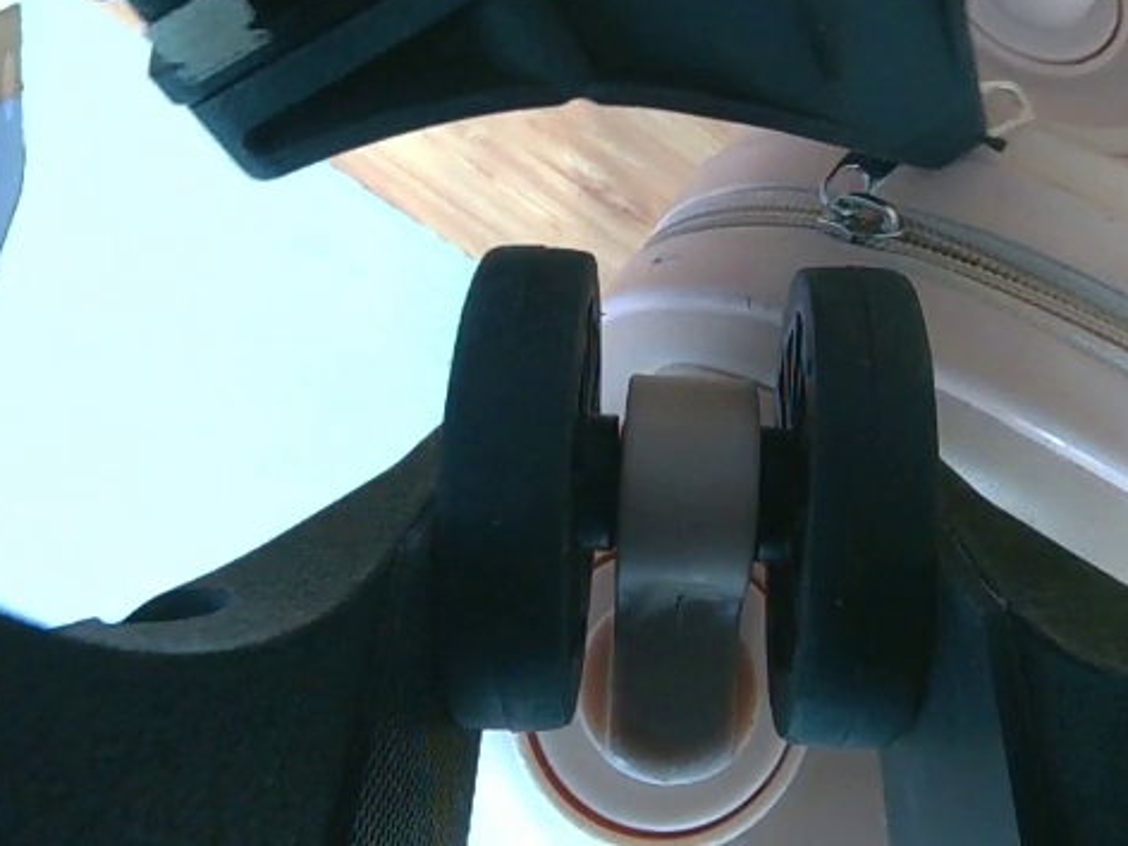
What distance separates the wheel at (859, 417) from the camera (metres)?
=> 0.101 metres
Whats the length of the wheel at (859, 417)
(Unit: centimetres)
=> 4.8 centimetres
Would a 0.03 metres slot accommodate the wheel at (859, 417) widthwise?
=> yes
